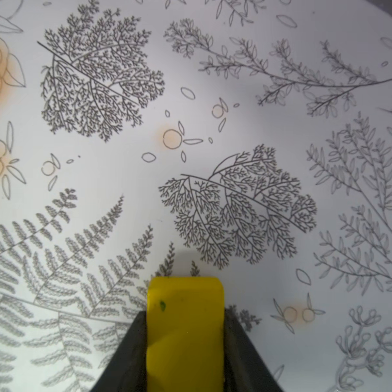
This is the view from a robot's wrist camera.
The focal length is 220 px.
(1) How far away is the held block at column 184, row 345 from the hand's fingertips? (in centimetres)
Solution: 1.7 centimeters
